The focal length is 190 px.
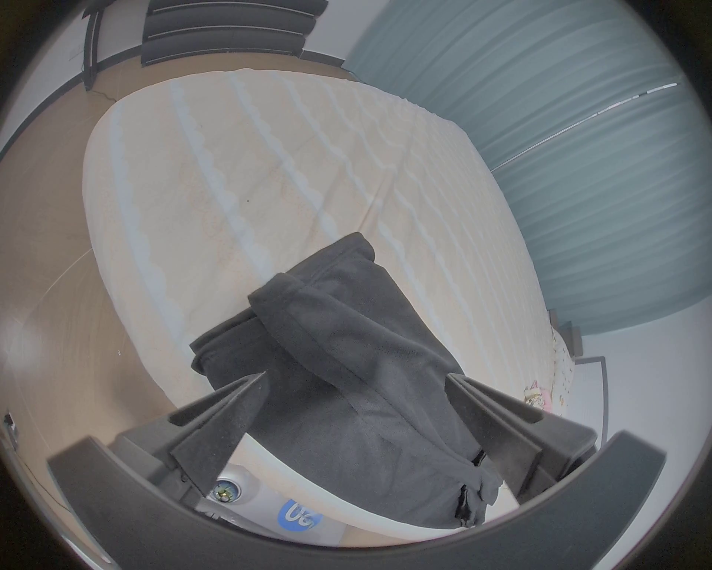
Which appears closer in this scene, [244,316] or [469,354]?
[244,316]

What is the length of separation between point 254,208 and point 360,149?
0.189 m

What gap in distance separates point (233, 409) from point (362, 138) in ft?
1.129

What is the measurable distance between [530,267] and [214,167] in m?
1.293

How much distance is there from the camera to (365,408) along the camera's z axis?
14.4 cm

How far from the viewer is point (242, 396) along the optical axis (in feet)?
0.223

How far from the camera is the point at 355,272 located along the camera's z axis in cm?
16.0

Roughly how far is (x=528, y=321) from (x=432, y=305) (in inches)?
25.07

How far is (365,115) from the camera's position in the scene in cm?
27.8

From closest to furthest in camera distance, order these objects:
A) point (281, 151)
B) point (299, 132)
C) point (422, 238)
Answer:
point (281, 151)
point (299, 132)
point (422, 238)

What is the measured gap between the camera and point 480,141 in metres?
1.009

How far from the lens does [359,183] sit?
222 millimetres

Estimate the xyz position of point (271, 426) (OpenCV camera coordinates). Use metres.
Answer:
(-0.058, 0.098, 0.108)

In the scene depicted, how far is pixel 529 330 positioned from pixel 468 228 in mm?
521

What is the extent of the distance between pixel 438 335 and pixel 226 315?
0.234 m

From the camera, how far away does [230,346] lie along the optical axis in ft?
0.341

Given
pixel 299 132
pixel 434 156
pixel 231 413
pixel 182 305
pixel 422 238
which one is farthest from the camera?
pixel 434 156

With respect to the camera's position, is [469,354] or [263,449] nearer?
[263,449]

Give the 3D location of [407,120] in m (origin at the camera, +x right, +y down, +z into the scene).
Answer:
(0.131, -0.409, 0.378)

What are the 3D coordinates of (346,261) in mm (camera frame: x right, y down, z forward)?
(-7, -19, 158)

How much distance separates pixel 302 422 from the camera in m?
0.118

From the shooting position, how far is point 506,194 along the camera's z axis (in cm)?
110.2

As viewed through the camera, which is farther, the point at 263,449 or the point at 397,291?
the point at 397,291
